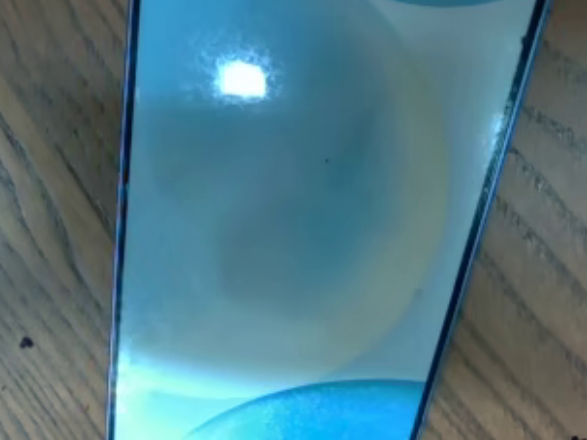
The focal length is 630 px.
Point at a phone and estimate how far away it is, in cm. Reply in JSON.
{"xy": [336, 31], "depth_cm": 11.9}
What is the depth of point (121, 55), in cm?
13.4
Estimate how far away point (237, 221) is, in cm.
13.5
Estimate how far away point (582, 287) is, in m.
0.145
